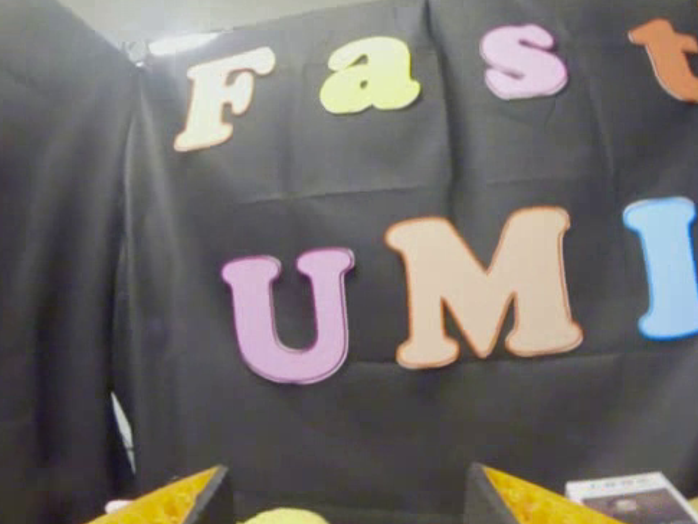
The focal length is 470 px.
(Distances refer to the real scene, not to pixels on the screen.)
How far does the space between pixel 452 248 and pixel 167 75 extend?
3.327ft

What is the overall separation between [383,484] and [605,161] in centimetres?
89.3

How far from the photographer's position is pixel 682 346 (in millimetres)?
743

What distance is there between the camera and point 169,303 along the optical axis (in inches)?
42.50

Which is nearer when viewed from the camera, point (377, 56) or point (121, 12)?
point (377, 56)

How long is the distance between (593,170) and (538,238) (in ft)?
0.679

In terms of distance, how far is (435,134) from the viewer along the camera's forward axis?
0.962 meters

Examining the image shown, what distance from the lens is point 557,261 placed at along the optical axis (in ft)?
2.790

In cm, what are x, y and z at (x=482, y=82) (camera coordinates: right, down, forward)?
(29.5, -46.4, 96.0)

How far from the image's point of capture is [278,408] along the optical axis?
3.180 feet

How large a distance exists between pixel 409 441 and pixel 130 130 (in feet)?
3.864

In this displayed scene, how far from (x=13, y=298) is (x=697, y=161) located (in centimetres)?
145.0

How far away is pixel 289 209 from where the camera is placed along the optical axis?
3.408 ft

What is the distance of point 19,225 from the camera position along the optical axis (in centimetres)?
81.5

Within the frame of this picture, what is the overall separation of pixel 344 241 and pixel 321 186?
0.155 meters

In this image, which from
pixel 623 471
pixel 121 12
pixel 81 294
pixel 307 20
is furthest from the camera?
pixel 121 12

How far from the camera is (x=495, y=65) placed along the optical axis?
37.46 inches

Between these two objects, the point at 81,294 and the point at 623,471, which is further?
the point at 81,294

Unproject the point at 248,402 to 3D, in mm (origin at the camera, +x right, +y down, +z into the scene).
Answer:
(-225, 354, 988)

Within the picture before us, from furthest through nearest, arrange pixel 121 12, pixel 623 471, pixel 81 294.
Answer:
pixel 121 12, pixel 81 294, pixel 623 471

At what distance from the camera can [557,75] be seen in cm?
90.4

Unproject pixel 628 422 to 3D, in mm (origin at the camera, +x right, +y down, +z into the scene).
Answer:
(542, 348, 749)

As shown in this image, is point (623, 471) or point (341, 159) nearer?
point (623, 471)
